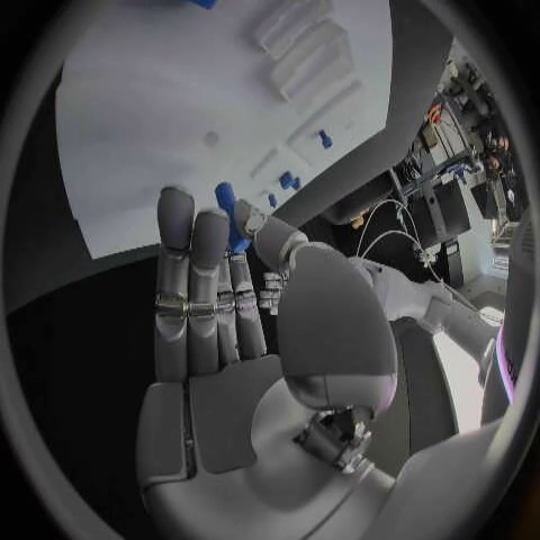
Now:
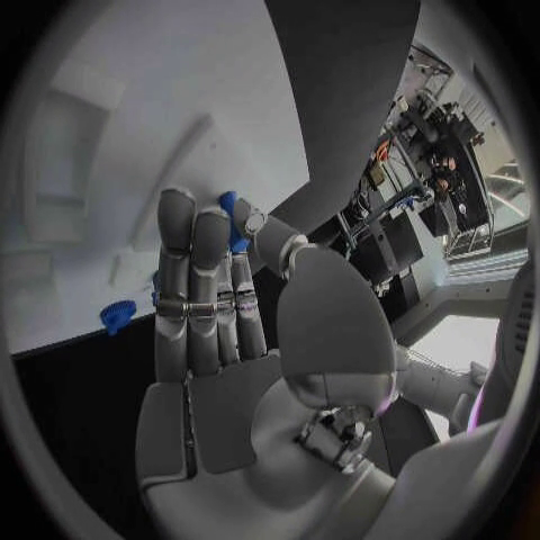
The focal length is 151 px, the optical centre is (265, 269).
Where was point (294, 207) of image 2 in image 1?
[369, 149]
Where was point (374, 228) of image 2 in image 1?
[425, 190]
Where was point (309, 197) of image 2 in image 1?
[380, 142]
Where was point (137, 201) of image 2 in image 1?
[313, 112]
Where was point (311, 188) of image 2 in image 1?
[382, 135]
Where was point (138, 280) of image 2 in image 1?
[268, 180]
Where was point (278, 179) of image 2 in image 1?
[370, 123]
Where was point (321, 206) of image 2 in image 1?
[385, 153]
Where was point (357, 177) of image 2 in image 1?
[414, 133]
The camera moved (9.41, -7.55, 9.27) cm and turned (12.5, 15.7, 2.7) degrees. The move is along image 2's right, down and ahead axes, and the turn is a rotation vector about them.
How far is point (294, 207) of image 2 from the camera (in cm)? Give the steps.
Match in image 1: (369, 149)
Lens distortion: too large to triangulate
Depth ≈ 26.5 cm
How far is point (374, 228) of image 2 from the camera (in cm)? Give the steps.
Match in image 1: (425, 190)
Lens distortion: too large to triangulate
Depth ≈ 88.2 cm
